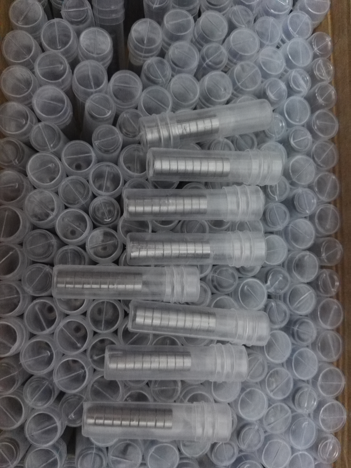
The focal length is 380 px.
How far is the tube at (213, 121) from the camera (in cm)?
24.4
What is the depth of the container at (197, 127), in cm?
24.4
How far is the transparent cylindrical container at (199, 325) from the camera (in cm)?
23.5
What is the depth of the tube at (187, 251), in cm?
23.6
